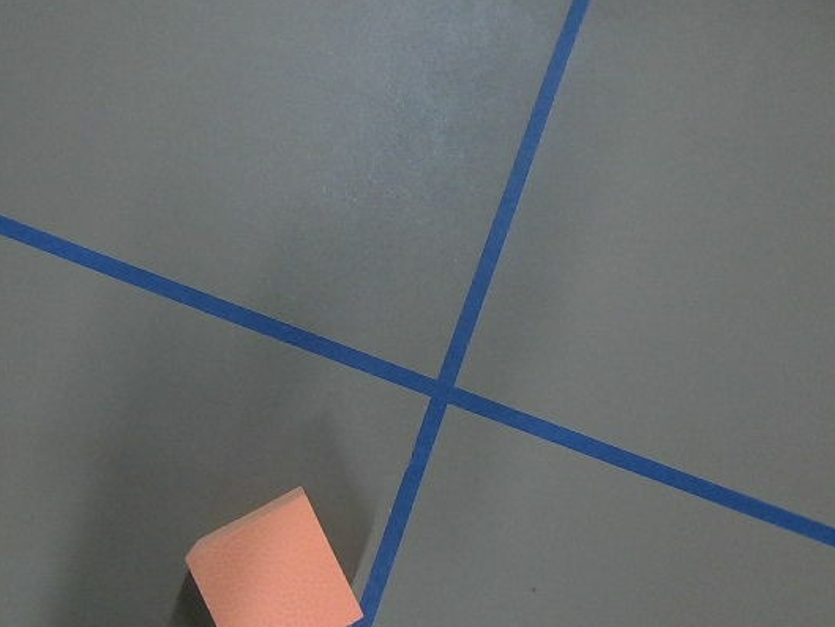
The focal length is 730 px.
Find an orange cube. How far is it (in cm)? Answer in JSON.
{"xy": [277, 594], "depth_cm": 32.5}
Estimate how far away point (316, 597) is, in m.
0.326
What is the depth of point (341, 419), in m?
0.400
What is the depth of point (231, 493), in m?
0.390
